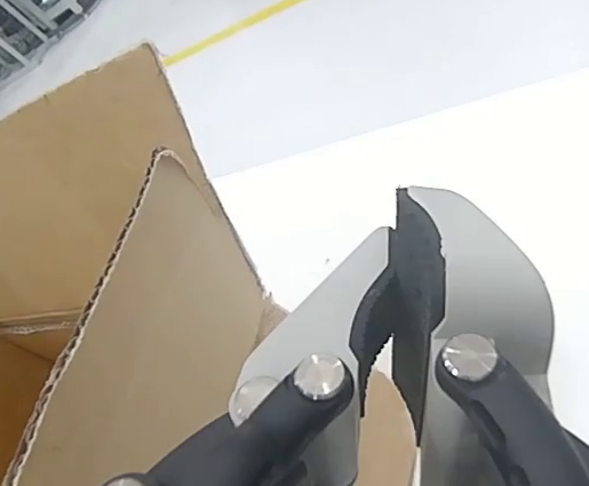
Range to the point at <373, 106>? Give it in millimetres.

Close to 1637 millimetres.

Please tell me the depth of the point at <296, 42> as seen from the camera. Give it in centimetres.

It's 218 centimetres away.

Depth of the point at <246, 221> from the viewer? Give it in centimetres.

Depth: 61 centimetres.

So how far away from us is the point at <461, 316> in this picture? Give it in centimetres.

That's 10 centimetres.

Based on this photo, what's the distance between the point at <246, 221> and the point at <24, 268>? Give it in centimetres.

26 centimetres

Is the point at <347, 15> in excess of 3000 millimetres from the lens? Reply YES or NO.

NO.

